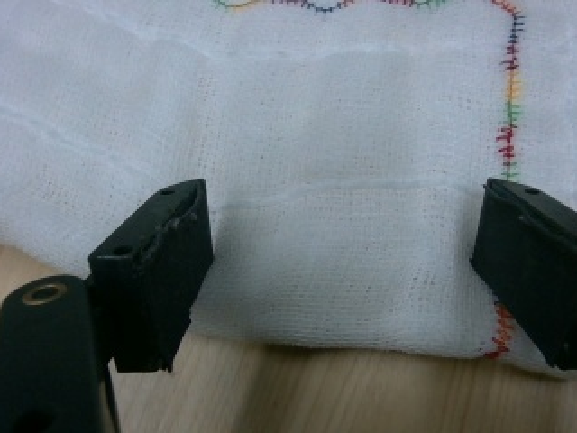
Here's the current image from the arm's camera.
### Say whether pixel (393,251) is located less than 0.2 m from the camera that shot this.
Yes

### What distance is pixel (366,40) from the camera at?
Measured from the camera, pixel (366,40) is 13.3 cm away.

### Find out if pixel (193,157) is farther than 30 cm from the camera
No

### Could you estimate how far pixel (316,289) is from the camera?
Pixel (316,289) has a depth from the camera of 10.4 cm.

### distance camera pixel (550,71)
From where the picture was taken, pixel (550,71) is about 11.0 cm away.

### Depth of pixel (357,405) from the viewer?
From the viewpoint of this photo, pixel (357,405) is 9.5 cm away.

